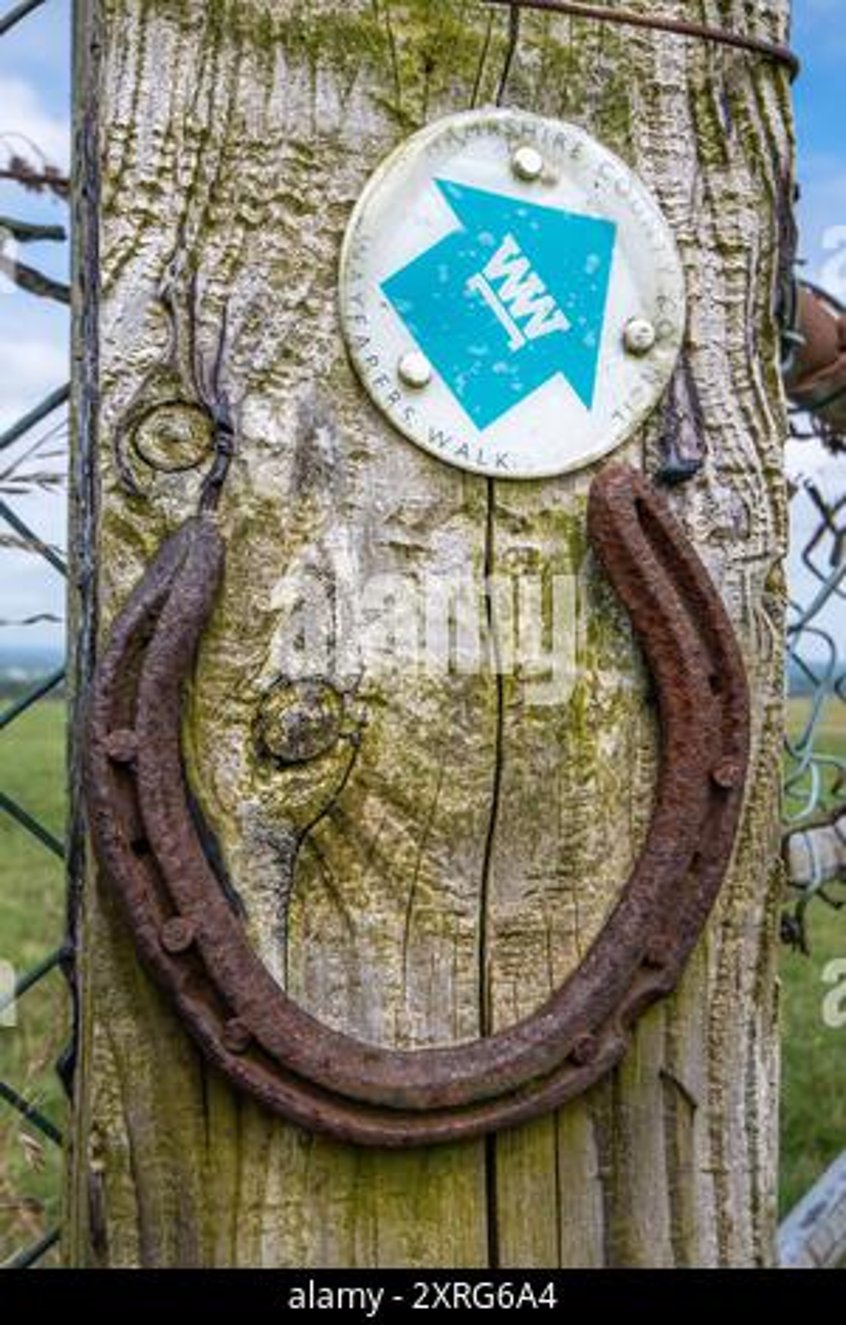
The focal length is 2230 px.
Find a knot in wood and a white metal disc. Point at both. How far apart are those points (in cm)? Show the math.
Knot in wood: pixel (300, 723), depth ≈ 45.3 cm
White metal disc: pixel (511, 294), depth ≈ 46.0 cm
Offset in the image plane ≈ 9.8 cm
Depth offset = 46.0 − 45.3 = 0.7 cm
Straight-line distance = √(offset in the image plane² + depth offset²) = √(9.8² + 0.7²) = 9.8 cm
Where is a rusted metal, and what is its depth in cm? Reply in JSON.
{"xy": [218, 934], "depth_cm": 44.5}
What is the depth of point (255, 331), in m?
0.45
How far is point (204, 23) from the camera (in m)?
0.45
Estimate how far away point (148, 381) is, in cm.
45.1
